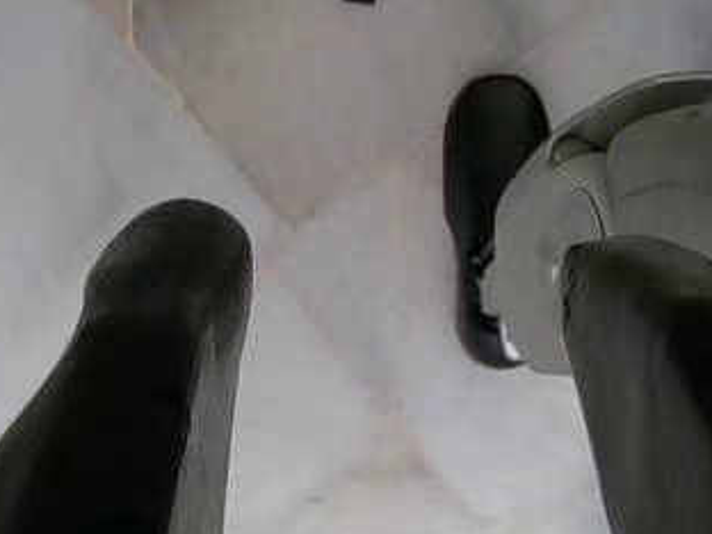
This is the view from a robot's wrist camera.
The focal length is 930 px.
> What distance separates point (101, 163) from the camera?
63.1 centimetres.
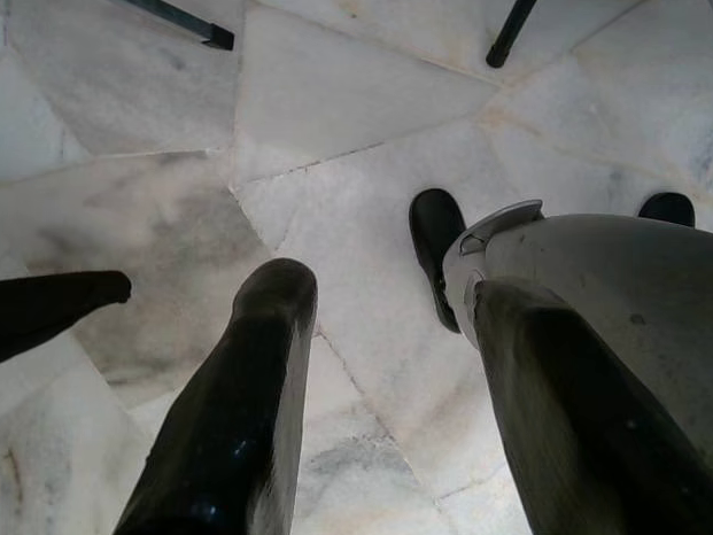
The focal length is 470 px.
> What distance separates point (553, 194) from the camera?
59.4 centimetres.
